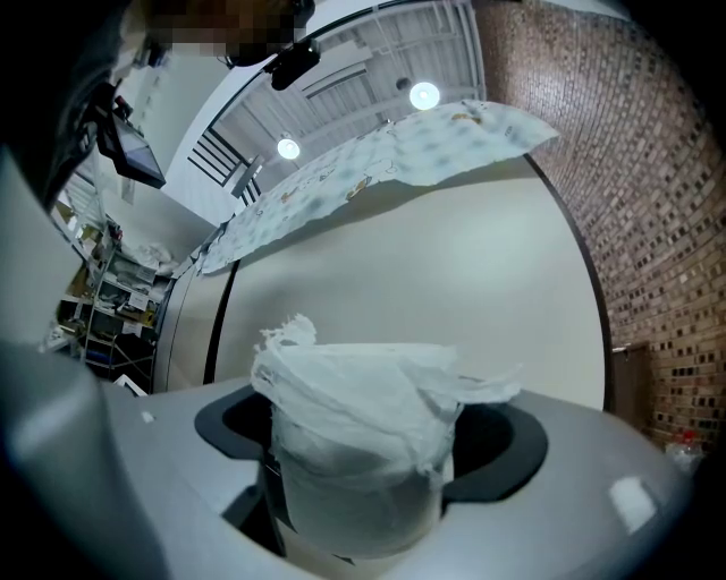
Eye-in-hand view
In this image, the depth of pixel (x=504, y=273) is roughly 166 millimetres.
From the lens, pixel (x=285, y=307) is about 329 millimetres away.
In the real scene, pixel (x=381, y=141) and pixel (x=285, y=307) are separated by 451 millimetres, point to point.
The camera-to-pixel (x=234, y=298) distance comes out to 485 millimetres.
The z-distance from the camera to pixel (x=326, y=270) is 306 millimetres.
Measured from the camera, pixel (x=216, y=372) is 409 millimetres away.
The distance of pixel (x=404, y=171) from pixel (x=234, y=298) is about 597 millimetres.
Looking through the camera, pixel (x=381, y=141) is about 340 millimetres away.
